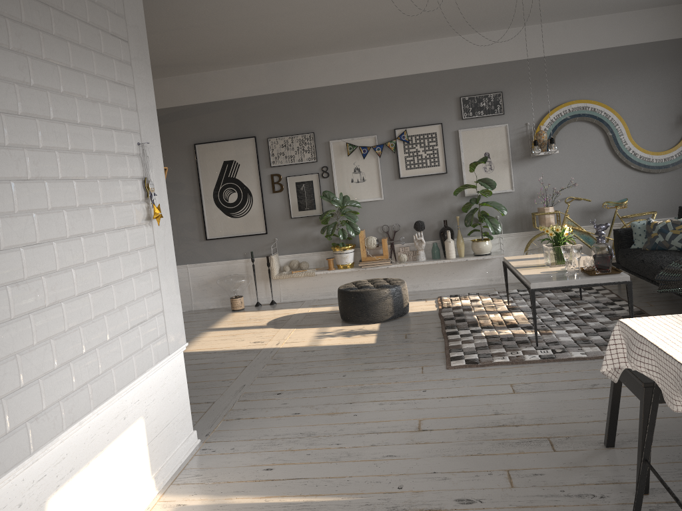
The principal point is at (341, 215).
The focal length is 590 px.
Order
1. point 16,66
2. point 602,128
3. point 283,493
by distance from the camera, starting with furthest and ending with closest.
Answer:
point 602,128 → point 283,493 → point 16,66

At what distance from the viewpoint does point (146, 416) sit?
2915 millimetres

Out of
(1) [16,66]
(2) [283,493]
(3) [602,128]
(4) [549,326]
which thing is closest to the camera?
(1) [16,66]

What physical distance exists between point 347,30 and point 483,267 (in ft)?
10.5

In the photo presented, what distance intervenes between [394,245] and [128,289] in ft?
15.5

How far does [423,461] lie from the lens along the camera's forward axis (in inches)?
115

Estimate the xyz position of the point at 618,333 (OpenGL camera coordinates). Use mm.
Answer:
(1049, -448, -2229)

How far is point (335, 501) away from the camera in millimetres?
2643

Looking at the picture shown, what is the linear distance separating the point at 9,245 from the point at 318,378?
9.02ft

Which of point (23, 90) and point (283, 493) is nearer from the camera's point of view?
point (23, 90)

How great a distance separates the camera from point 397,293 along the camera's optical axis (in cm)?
586

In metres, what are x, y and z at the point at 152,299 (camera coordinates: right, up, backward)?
(-0.97, -0.43, -3.05)

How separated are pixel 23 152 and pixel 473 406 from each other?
2.76 meters

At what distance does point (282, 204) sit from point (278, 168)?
46 centimetres

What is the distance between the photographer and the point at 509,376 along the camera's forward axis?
3.97 meters

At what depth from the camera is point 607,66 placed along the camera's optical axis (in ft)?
22.3

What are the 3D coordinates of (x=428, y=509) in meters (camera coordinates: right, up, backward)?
(0.37, -1.25, -2.50)

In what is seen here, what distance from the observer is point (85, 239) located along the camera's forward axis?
2505 millimetres

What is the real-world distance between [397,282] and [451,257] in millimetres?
1120

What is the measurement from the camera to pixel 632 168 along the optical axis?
6.84m

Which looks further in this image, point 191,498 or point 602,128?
point 602,128

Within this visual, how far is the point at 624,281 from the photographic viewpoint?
171 inches
